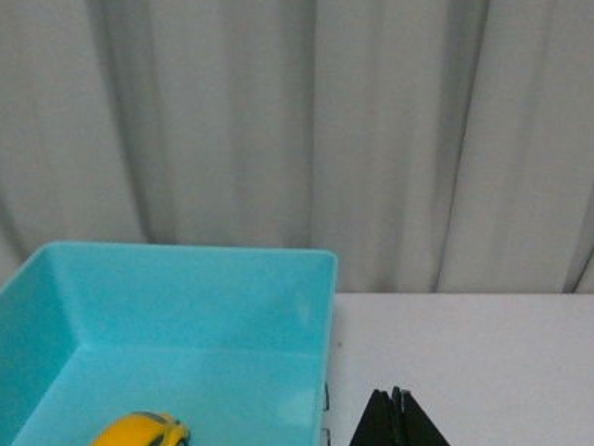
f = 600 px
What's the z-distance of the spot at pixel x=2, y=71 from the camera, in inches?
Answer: 20.1
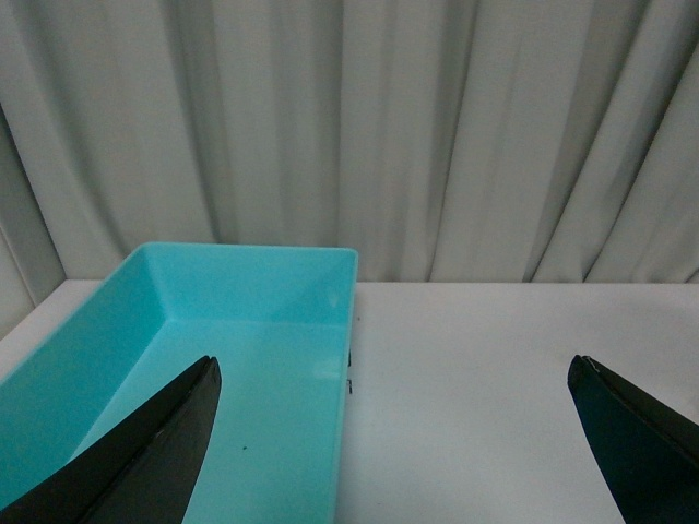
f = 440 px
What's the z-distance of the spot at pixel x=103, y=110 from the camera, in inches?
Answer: 18.9
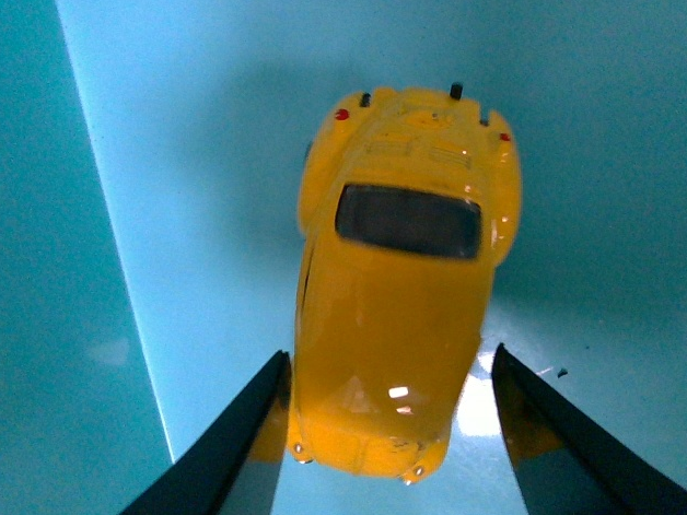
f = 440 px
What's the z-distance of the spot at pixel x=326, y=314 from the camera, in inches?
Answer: 3.3
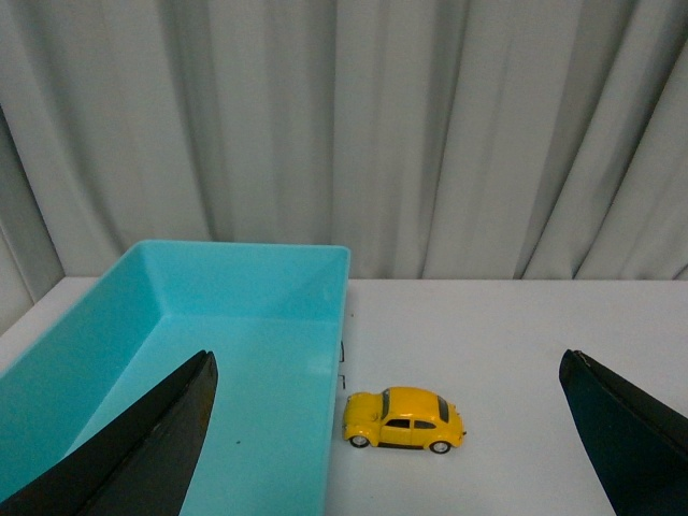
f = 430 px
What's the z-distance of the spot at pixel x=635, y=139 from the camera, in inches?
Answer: 19.9
